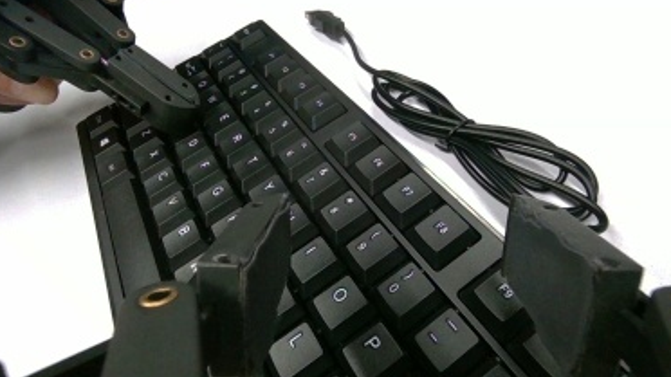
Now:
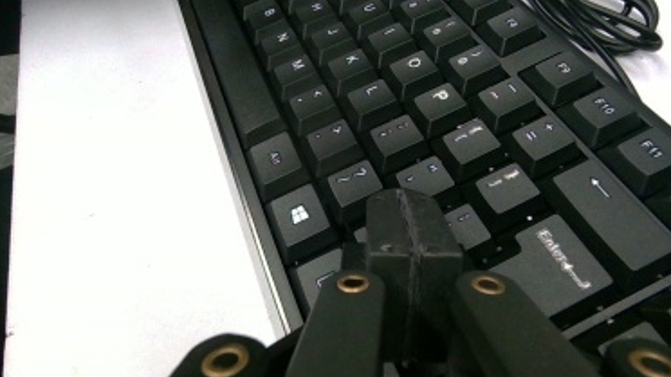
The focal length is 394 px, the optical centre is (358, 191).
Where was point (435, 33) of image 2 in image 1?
[361, 248]
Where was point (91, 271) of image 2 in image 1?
out of view
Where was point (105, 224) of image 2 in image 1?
out of view
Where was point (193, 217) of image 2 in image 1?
out of view
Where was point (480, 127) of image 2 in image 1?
out of view
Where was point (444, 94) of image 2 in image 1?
[376, 339]
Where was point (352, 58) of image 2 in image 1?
hidden
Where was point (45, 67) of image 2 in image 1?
out of view
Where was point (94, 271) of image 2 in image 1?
out of view
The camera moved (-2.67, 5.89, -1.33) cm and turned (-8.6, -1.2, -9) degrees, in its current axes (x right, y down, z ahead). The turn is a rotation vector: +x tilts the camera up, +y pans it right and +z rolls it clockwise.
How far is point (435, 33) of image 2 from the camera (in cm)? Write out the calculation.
Same point in image 1: (361, 248)
Lens distortion: small
With the camera's turn undone = (361, 248) rotated by (8.6, 1.2, 9) degrees = (365, 189)
Parallax in y = 189 - 33 = 156 px
Pixels from centre = 189 - 191 = -2 px
Depth = (focal length · move down - pixels from centre · move ahead) / parallax = (394 · 5.89 - (-2) · (-1.33)) / 156 = (2320.66 - 2.66) / 156 = 2318 / 156 = 14.9 cm
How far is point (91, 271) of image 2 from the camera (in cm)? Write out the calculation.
Same point in image 1: out of view, so can't triangulate
Depth ≈ 14.0 cm
